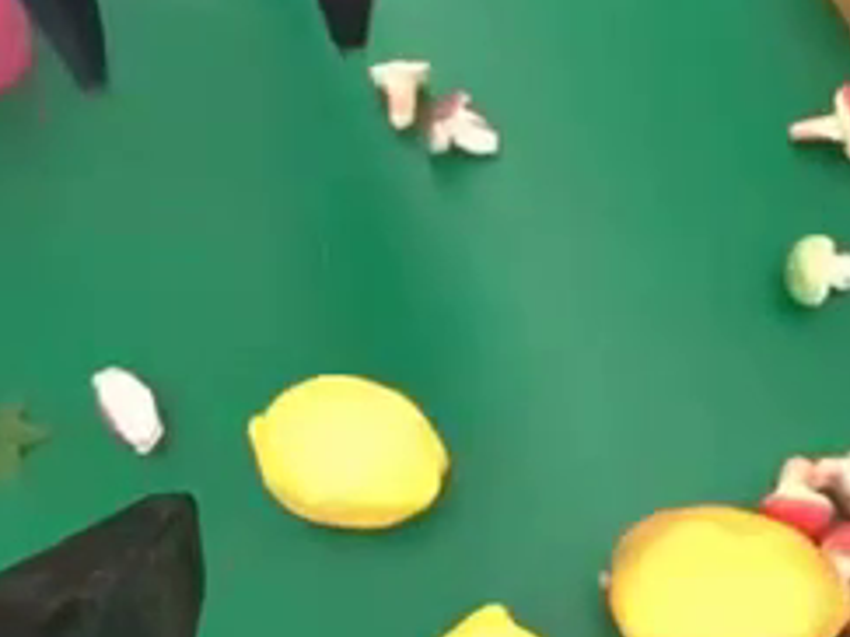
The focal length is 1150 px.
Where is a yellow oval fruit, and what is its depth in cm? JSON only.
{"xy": [351, 453], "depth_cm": 39.7}
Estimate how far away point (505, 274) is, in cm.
46.8
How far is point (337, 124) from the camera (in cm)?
50.2
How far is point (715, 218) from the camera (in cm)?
47.4
